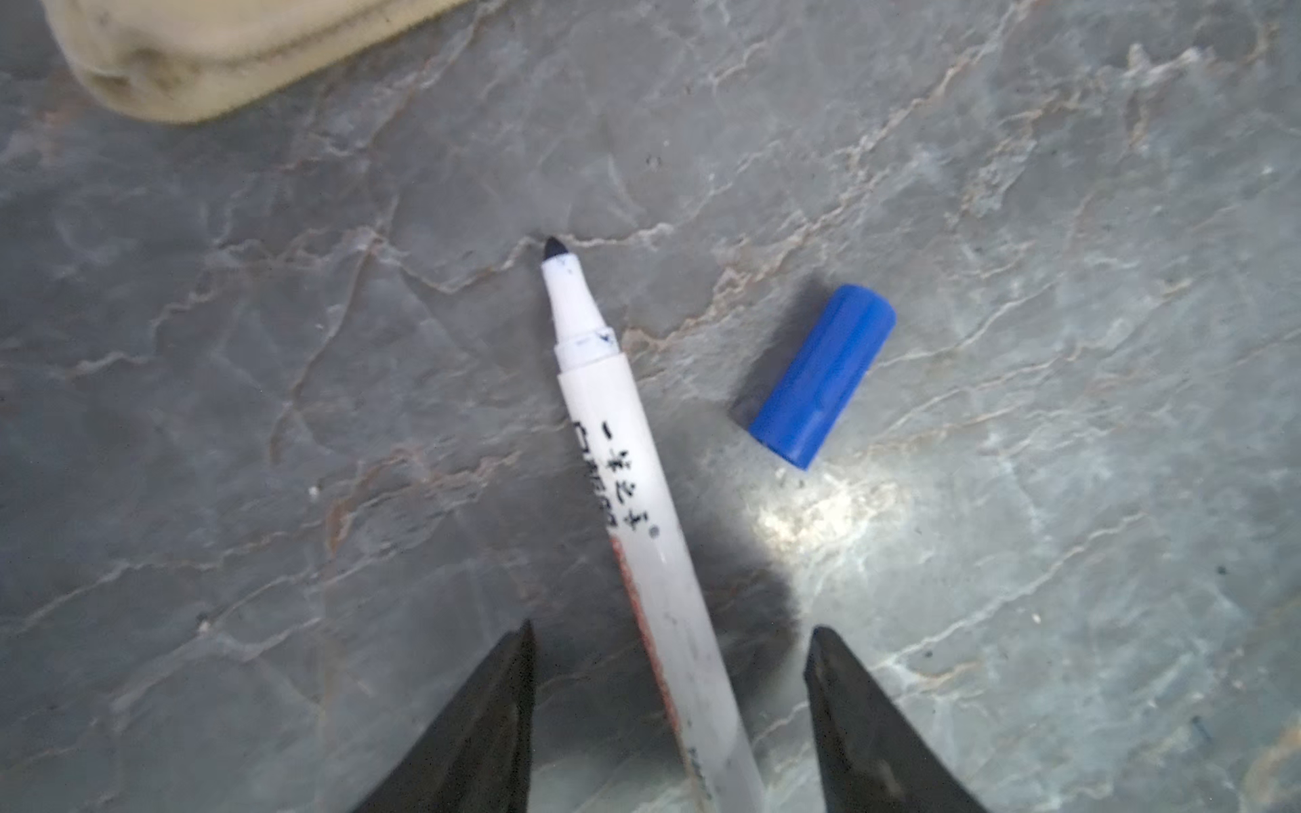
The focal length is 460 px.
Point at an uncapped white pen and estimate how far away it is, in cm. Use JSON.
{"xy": [618, 458], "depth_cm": 8.3}
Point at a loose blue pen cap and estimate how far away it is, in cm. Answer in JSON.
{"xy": [820, 377], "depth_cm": 8.7}
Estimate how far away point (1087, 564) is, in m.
0.110
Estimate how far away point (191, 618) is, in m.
0.091
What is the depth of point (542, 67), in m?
0.089
